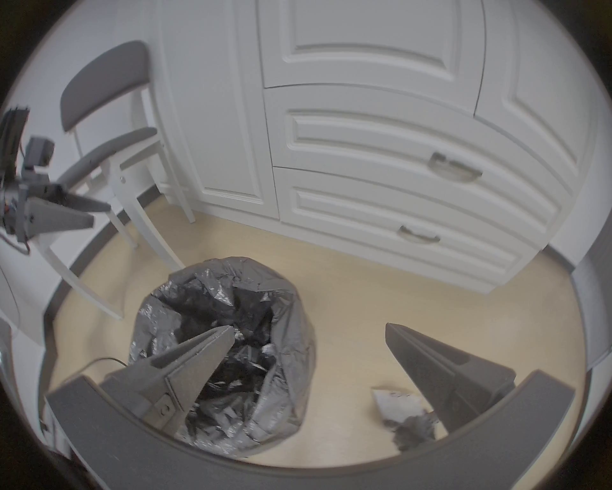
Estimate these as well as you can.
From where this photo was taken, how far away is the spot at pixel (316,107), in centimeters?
The spot at pixel (316,107) has a depth from the camera of 25.8 cm.
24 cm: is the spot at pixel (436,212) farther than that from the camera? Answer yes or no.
yes
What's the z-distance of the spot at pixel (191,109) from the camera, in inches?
The distance from the camera to the spot at pixel (191,109) is 12.7 in.
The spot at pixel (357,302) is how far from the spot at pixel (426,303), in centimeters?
The distance from the spot at pixel (426,303) to the spot at pixel (357,302) is 21.6 cm.
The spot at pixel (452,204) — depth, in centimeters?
The spot at pixel (452,204) sits 28.0 cm from the camera.
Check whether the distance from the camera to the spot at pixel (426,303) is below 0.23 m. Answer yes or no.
no
